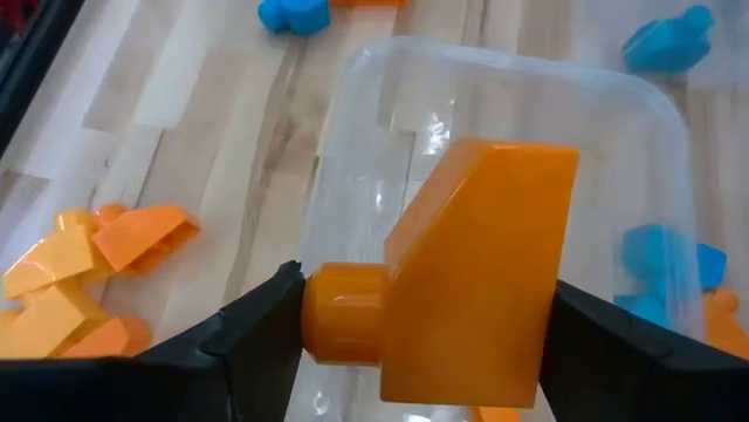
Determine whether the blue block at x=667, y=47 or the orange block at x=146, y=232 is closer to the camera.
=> the orange block
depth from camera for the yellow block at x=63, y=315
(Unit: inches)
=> Roughly 10.7 in from the viewpoint.
